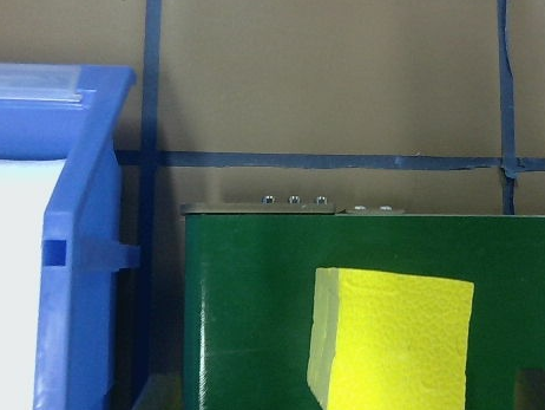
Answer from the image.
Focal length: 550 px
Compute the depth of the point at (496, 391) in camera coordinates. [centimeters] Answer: 28.2 centimeters
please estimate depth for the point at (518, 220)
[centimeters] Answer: 28.7 centimeters
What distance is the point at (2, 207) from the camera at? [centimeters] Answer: 31.9 centimeters
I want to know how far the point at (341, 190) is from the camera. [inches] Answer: 13.9 inches
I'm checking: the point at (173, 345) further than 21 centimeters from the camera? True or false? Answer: true
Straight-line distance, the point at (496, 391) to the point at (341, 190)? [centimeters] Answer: 14.7 centimeters
